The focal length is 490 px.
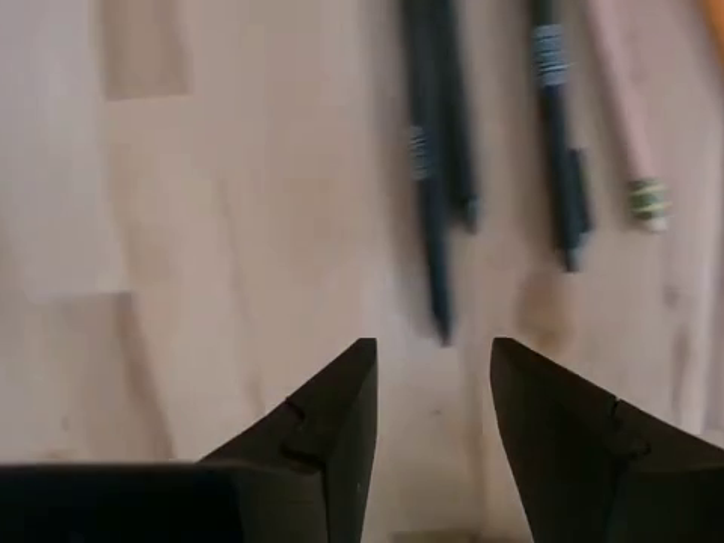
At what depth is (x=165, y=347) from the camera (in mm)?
201

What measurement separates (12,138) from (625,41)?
0.217 m

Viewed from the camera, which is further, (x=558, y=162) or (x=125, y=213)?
(x=125, y=213)

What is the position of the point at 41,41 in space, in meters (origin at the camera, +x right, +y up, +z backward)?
(-0.110, 0.079, -0.176)

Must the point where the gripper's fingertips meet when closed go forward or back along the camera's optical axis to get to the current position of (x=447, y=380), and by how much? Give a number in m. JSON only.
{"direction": "forward", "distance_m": 0.085}

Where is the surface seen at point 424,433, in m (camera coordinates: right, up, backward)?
(0.026, -0.067, -0.200)

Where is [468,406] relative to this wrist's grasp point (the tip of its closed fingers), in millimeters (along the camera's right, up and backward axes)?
(25, -35, -87)

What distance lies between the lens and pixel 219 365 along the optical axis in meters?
0.201

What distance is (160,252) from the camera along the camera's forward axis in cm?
19.1

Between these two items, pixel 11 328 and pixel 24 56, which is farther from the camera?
pixel 11 328

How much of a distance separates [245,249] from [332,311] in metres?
0.040

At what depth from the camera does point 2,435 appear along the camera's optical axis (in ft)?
0.719

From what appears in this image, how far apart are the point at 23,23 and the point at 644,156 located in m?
0.218

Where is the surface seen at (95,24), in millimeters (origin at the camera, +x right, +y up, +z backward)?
(-90, 84, -172)

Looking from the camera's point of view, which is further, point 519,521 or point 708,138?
point 519,521

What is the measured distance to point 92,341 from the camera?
20.4 cm

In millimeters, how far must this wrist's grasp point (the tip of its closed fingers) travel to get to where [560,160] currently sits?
91

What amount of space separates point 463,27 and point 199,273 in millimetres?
129

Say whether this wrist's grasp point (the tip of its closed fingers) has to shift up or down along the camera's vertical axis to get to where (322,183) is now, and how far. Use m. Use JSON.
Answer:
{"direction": "up", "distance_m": 0.051}

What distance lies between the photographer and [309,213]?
0.182 m

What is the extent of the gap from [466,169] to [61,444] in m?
0.204

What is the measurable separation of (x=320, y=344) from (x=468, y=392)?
0.203 ft

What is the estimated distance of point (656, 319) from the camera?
179mm

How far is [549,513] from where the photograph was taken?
0.248 ft

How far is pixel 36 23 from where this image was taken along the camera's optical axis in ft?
0.572
